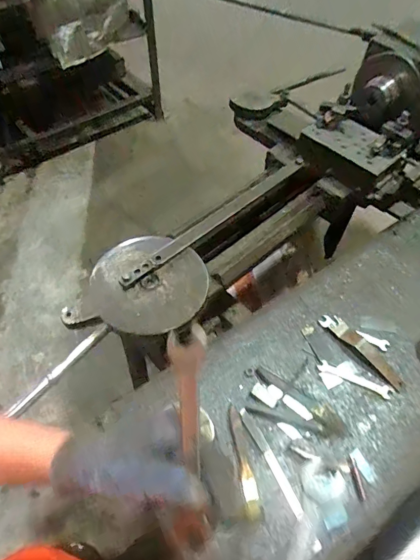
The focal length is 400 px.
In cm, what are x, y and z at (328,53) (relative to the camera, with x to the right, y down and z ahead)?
(30.1, -57.1, 103.7)

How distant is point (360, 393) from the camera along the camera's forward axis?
59.1cm

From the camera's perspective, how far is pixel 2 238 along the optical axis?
5.982 ft

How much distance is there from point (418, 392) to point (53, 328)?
140.8 cm

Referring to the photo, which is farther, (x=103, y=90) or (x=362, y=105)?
(x=103, y=90)

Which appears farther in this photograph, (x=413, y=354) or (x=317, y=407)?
(x=413, y=354)

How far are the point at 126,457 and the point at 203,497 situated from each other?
0.055 metres

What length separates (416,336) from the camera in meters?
0.653

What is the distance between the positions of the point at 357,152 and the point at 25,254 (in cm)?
148.9

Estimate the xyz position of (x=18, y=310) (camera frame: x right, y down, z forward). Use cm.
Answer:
(-79.7, 12.9, 164.6)

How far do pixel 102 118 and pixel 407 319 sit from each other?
207.3 cm

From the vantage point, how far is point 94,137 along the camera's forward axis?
2393mm

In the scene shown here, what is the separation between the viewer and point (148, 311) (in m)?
0.613

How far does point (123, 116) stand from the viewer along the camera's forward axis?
2.353 metres

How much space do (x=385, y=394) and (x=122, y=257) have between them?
470 mm

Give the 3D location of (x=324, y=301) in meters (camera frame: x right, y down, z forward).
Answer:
(0.197, 0.038, 0.682)

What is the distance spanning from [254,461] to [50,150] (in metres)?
2.218

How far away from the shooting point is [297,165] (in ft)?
2.694

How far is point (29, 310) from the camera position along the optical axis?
1.640 m

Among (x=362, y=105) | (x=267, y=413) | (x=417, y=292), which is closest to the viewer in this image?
(x=267, y=413)

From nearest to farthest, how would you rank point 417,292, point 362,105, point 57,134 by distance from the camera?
point 417,292 < point 362,105 < point 57,134

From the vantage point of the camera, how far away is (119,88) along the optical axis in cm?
234.7

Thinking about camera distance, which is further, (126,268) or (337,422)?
(126,268)
